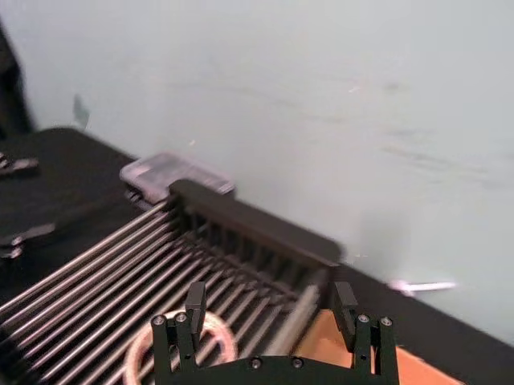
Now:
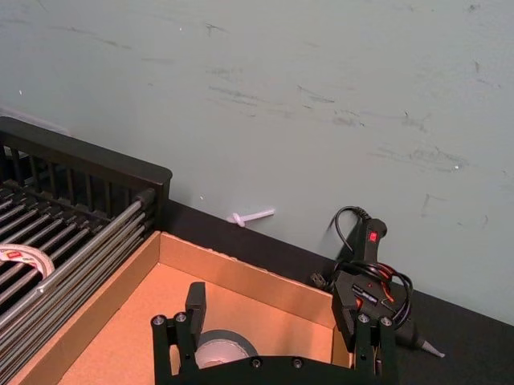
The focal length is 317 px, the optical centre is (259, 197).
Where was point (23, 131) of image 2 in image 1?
[203, 195]
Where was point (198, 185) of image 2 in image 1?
[359, 243]
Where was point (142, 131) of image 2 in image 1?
[302, 185]
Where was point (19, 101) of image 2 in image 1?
[191, 151]
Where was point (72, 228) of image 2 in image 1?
[241, 290]
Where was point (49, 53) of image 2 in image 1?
[220, 112]
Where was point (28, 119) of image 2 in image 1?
[198, 167]
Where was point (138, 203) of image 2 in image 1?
[314, 287]
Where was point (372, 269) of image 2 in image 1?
out of view
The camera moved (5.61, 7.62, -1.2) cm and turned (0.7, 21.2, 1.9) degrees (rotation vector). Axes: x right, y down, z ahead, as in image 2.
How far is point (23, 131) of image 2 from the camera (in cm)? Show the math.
In image 1: (203, 195)
Lens distortion: small
With the camera's turn undone = (203, 195) rotated by (-0.7, -21.2, -1.9) degrees = (67, 203)
Shift in y = 203 − 131 = 72 px
Pixels from centre = 203 − 197 = 6 px
Depth = (focal length × move down − pixels from centre × move ahead) ÷ shift = (317 × 7.62 − 6 × (-1.2)) ÷ 72 = (2415.54 − (-7.2)) ÷ 72 = 2422.74 ÷ 72 = 33.6 cm
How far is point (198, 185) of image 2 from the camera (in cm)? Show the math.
In image 1: (359, 243)
Lens distortion: small
With the camera's turn undone = (359, 243) rotated by (-0.7, -21.2, -1.9) degrees = (240, 244)
Shift in y = 244 − 185 = 59 px
Pixels from centre = 244 − 197 = 47 px
Depth = (focal length × move down − pixels from centre × move ahead) ÷ shift = (317 × 7.62 − 47 × (-1.2)) ÷ 59 = (2415.54 − (-56.4)) ÷ 59 = 2471.94 ÷ 59 = 41.9 cm
